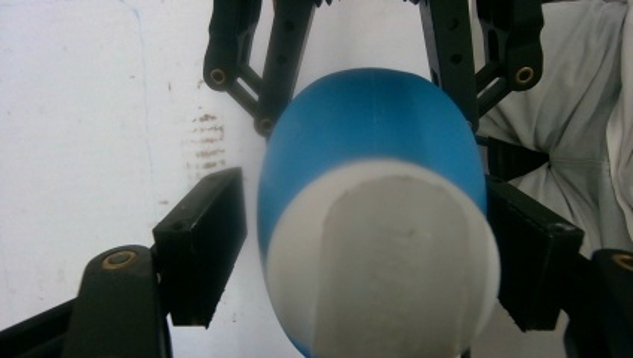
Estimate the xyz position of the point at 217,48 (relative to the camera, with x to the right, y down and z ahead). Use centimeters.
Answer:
(-3.3, -4.3, 10.6)

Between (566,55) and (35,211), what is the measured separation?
612 mm

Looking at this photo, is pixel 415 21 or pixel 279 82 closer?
pixel 279 82

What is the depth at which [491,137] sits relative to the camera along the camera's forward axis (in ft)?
1.616

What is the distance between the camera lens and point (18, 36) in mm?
319

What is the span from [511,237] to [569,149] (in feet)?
1.400

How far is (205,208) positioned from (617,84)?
0.472 m

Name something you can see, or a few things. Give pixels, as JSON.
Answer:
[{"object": "white cap", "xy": [388, 252]}]

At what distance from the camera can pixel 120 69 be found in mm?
311

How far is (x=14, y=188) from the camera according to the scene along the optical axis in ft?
1.107

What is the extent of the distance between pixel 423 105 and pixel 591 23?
0.441 m

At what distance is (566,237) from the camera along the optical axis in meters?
0.066

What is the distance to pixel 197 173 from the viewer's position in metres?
0.312

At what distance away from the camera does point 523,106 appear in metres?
0.401

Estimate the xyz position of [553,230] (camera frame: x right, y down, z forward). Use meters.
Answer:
(0.050, 0.011, 0.068)

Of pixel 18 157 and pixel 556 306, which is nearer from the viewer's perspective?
pixel 556 306

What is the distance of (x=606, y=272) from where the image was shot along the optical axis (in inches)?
2.42

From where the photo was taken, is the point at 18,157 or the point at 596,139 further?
the point at 596,139
